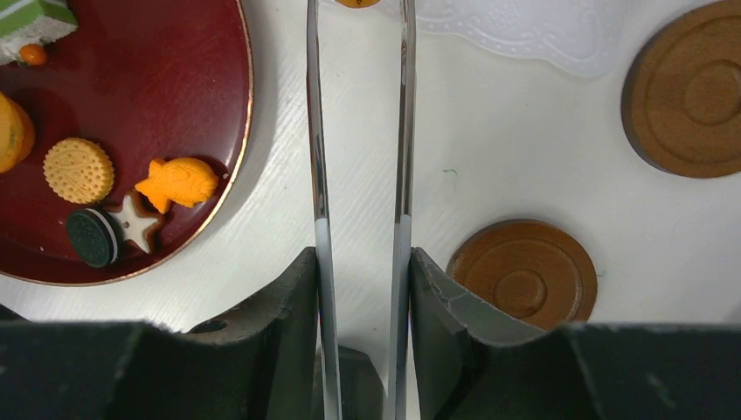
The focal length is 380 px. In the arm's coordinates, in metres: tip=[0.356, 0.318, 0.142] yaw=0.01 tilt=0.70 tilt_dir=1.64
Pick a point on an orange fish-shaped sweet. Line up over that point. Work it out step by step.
Orange fish-shaped sweet: at (181, 181)
Where the gripper would land: (375, 201)
Gap right in the image ≈ -0.133 m
Gap up in the image ≈ 0.016 m
Image right, in the arm's axes = (cos(yaw), sin(yaw)) = (cos(0.01), sin(0.01)) = (1.000, 0.010)
Image up, in the arm's axes = (-sin(yaw), cos(yaw)) = (-0.010, 1.000)
Move = gap right * image right + gap up * image up = -0.133 * (1.000, 0.010) + 0.016 * (-0.010, 1.000) = (-0.133, 0.015) m
Target = tip + move = (0.356, 0.318) + (-0.133, 0.015) = (0.223, 0.333) m
Length of the move = sqrt((-0.133)^2 + 0.015^2) = 0.134 m
Lined up before moving (within 0.02 m)? 0.134 >= 0.02, so no
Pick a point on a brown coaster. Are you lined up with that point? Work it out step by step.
Brown coaster: at (521, 262)
Where the gripper would land: (375, 201)
Gap right in the image ≈ 0.107 m
Gap up in the image ≈ -0.042 m
Image right, in the arm's axes = (cos(yaw), sin(yaw)) = (cos(0.01), sin(0.01)) = (1.000, 0.010)
Image up, in the arm's axes = (-sin(yaw), cos(yaw)) = (-0.010, 1.000)
Move = gap right * image right + gap up * image up = 0.107 * (1.000, 0.010) + (-0.042) * (-0.010, 1.000) = (0.107, -0.041) m
Target = tip + move = (0.356, 0.318) + (0.107, -0.041) = (0.463, 0.277) m
Length of the move = sqrt(0.107^2 + (-0.041)^2) = 0.115 m
Lined up (within 0.02 m)? 0.115 >= 0.02, so no
